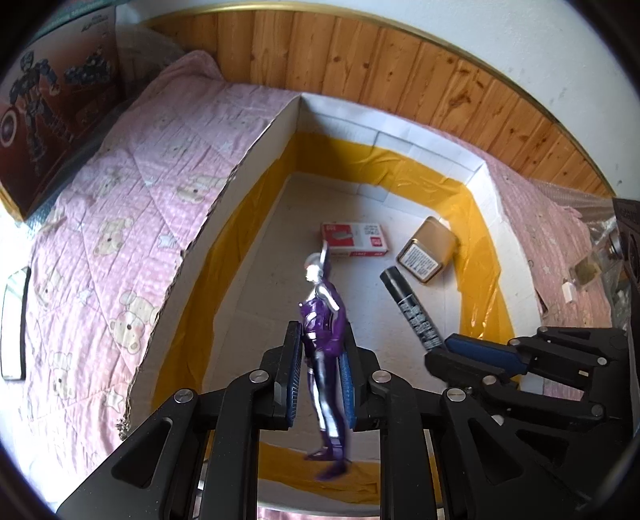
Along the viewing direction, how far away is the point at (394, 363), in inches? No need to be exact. About 8 in.
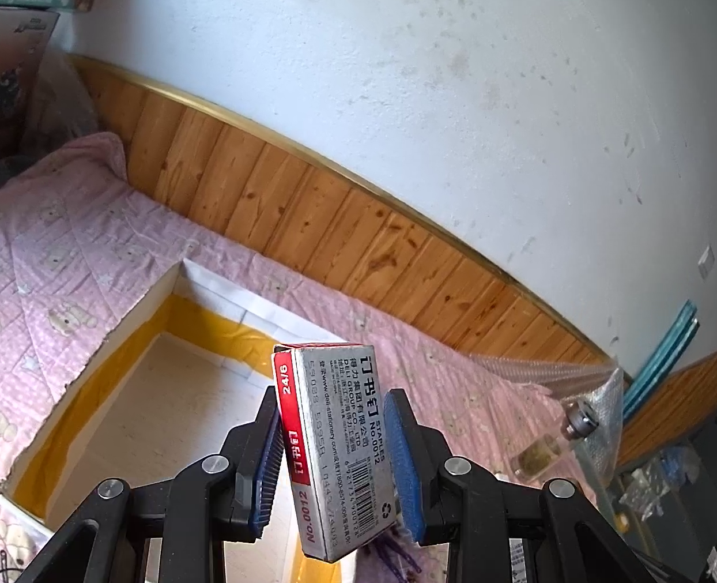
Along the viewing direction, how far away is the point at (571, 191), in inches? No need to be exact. About 26 in.
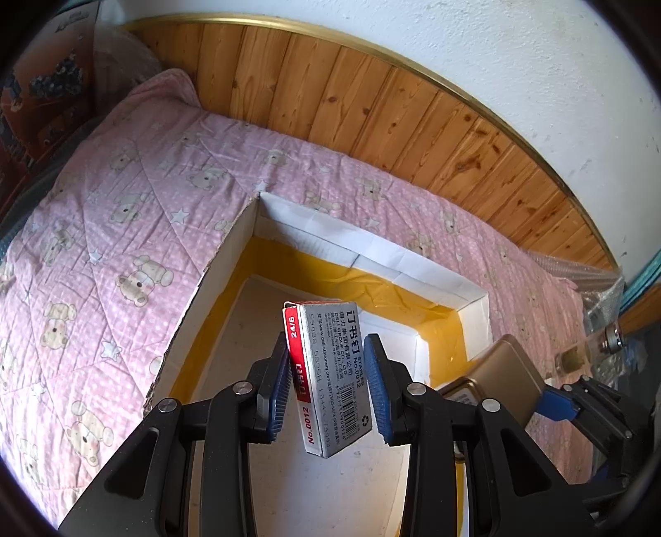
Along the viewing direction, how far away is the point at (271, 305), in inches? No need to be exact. About 10 in.
